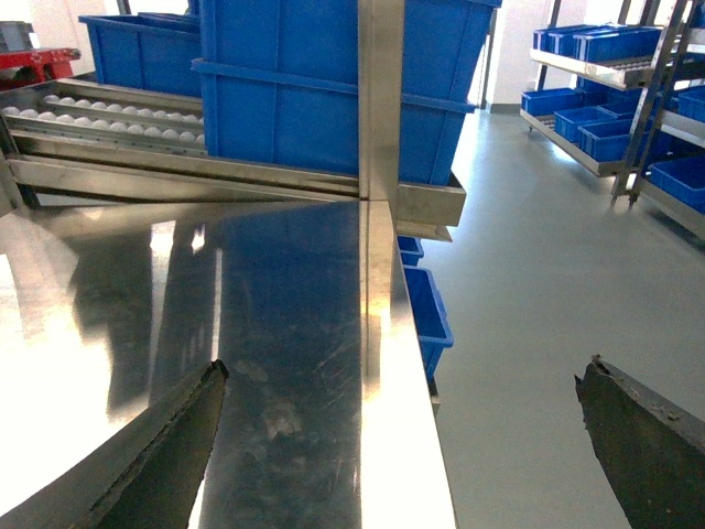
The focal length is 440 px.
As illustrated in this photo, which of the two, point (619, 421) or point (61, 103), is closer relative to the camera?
point (619, 421)

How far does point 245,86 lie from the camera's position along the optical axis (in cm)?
73.7

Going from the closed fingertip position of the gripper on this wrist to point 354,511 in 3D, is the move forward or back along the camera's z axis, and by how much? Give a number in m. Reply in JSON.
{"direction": "forward", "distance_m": 0.180}

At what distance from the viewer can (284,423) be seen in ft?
1.122

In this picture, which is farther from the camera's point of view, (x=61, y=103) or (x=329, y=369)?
(x=61, y=103)

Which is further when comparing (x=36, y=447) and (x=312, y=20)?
(x=312, y=20)

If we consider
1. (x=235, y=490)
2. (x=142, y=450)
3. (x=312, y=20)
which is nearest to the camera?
(x=142, y=450)

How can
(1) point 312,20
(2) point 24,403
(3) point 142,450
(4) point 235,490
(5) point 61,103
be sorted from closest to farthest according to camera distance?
(3) point 142,450, (4) point 235,490, (2) point 24,403, (1) point 312,20, (5) point 61,103

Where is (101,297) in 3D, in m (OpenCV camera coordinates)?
(-0.289, 0.026, 0.493)

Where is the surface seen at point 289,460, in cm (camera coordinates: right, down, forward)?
(-5.0, 13.3, 31.4)

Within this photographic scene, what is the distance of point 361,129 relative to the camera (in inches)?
26.79

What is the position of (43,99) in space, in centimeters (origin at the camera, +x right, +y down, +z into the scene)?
(-74.7, -41.3, 103.8)

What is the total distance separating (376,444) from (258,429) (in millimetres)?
91

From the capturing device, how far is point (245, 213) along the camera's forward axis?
2.300 feet

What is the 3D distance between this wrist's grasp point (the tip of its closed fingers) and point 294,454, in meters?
0.248

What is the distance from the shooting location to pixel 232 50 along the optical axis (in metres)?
0.711

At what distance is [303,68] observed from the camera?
721 millimetres

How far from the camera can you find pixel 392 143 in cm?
69.0

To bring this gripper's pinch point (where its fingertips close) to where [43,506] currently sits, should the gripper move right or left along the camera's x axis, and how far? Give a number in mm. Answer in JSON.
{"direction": "left", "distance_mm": 55}

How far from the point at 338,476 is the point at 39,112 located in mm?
1118

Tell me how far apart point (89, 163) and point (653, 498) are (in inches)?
34.16

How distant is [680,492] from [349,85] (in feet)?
2.432

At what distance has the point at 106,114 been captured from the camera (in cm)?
101.1

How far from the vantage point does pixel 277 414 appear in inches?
13.77

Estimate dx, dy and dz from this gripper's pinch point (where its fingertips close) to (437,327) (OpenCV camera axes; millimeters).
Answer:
(196, 119, 1056)

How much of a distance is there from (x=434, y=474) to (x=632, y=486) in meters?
0.242

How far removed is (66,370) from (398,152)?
52.6 cm
